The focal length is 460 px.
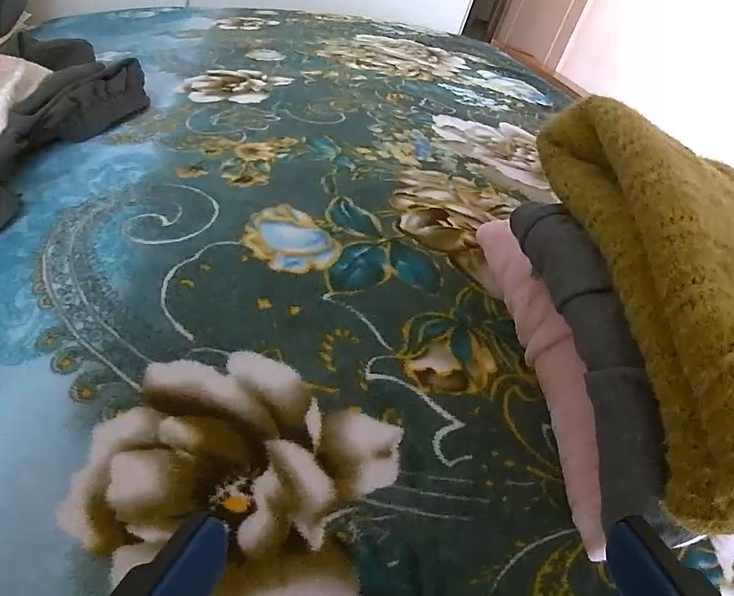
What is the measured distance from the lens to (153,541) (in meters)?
0.163

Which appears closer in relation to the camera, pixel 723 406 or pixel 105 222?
pixel 723 406

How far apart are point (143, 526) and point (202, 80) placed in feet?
2.012

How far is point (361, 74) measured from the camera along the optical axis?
2.306 ft

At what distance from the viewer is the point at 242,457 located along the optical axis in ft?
0.667

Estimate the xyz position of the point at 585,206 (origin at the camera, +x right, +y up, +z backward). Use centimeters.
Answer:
(10.6, 4.9, -20.6)

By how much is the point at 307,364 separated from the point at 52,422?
5.78 inches

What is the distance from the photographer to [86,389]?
8.41 inches

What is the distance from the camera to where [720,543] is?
19.6 centimetres

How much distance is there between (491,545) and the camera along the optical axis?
0.188 m

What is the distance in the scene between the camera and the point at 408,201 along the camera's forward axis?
40.3 cm

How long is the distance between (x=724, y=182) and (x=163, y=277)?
12.93 inches

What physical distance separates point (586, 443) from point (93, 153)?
503 millimetres

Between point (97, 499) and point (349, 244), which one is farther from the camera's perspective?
point (349, 244)

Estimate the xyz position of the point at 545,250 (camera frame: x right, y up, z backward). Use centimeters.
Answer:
(9.3, 2.7, -22.8)

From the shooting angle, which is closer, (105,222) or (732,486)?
(732,486)

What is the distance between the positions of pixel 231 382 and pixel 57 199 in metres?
0.275

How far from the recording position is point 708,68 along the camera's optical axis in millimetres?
1455

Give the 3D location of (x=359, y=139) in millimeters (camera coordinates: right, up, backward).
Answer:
(-11, 177, -491)

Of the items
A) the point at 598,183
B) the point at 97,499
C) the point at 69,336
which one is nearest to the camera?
the point at 97,499

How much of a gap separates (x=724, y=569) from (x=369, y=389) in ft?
0.833

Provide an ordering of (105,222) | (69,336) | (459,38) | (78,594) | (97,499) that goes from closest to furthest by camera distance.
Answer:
1. (78,594)
2. (97,499)
3. (69,336)
4. (105,222)
5. (459,38)

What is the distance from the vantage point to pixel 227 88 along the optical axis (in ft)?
1.869
